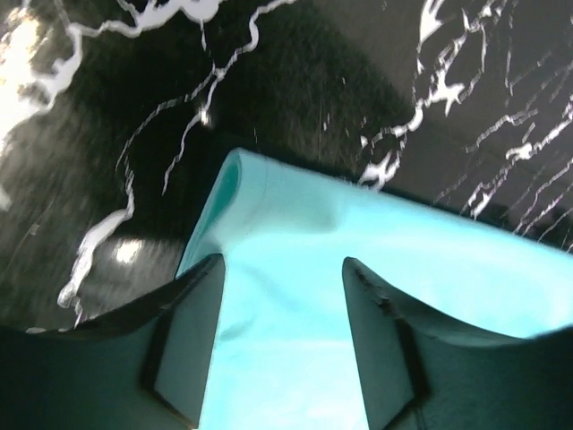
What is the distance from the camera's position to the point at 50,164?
113 millimetres

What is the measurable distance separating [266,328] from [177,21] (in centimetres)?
15.0

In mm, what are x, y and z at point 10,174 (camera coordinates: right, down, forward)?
(-89, -14, 111)

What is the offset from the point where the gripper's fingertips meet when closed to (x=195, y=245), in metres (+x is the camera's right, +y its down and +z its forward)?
(-0.037, -0.008, -0.002)

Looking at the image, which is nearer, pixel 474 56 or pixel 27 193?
pixel 27 193

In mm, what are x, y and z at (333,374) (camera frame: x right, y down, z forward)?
(32, 111, 247)

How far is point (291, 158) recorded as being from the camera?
14.7cm

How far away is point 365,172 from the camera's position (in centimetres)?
16.7

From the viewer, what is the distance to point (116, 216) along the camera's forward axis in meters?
0.131

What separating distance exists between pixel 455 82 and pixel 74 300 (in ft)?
0.631

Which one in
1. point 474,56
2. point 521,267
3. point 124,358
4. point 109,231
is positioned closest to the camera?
point 124,358

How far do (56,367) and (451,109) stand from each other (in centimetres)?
17.9

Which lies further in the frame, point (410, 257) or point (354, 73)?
point (410, 257)

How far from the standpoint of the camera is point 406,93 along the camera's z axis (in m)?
0.153

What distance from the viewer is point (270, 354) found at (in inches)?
8.11

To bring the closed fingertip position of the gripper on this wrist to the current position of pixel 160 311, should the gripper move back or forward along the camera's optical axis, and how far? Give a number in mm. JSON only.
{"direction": "back", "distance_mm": 64}

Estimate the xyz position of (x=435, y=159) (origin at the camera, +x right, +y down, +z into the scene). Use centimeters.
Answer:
(7.7, -3.1, 18.1)

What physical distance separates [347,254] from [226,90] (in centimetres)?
10.4

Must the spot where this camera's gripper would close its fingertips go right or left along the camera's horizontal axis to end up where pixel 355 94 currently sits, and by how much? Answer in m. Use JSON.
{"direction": "right", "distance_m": 0.030}

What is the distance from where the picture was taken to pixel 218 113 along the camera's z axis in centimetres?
12.6

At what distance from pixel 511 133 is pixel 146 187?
19.3 centimetres

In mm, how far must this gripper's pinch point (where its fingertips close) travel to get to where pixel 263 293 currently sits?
34

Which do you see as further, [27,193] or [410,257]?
[410,257]

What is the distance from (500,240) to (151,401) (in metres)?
0.246

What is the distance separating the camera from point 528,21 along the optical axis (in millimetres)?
158

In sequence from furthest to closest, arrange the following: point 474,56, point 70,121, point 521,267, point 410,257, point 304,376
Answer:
point 521,267, point 304,376, point 410,257, point 474,56, point 70,121

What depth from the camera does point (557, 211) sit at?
25.9 centimetres
